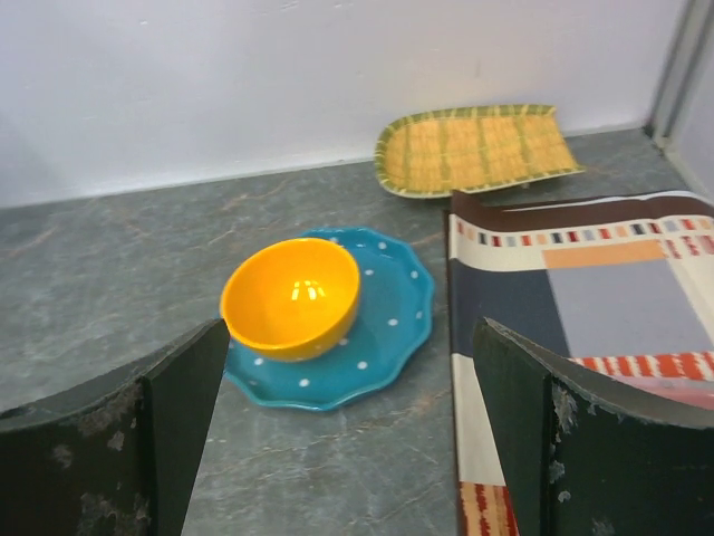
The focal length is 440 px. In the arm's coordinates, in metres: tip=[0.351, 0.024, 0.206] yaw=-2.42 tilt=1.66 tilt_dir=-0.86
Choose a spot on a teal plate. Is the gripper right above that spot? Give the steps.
Teal plate: at (393, 324)
Spot straight below the gripper: (406, 509)
Gap right in the picture ≈ 0.003 m
Gap up in the picture ≈ 0.141 m
Picture right, in the arm's axes = (cos(yaw), sin(yaw)) = (cos(-2.42), sin(-2.42)) = (-0.751, -0.661)
Picture up, in the arm's axes = (-sin(yaw), cos(yaw)) = (0.661, -0.751)
Move = gap right × picture right + gap up × picture up = 0.003 × (-0.751, -0.661) + 0.141 × (0.661, -0.751) = (0.091, -0.108) m
New position = tip + move = (0.351, 0.024) + (0.091, -0.108) = (0.442, -0.084) m
Length of the move = √(0.091² + (-0.108)²) = 0.141 m
Lined up (within 0.02 m)? 0.141 ≥ 0.02, so no
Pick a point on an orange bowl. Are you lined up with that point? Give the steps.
Orange bowl: at (291, 298)
Spot straight below the gripper: (406, 509)
Gap right in the picture ≈ -0.079 m
Gap up in the picture ≈ 0.156 m
Picture right, in the arm's axes = (cos(yaw), sin(yaw)) = (cos(-2.42), sin(-2.42)) = (-0.751, -0.661)
Picture up, in the arm's axes = (-sin(yaw), cos(yaw)) = (0.661, -0.751)
Move = gap right × picture right + gap up × picture up = -0.079 × (-0.751, -0.661) + 0.156 × (0.661, -0.751) = (0.162, -0.065) m
New position = tip + move = (0.351, 0.024) + (0.162, -0.065) = (0.513, -0.041) m
Length of the move = √(0.162² + (-0.065)²) = 0.175 m
Lined up (within 0.02 m)? 0.175 ≥ 0.02, so no
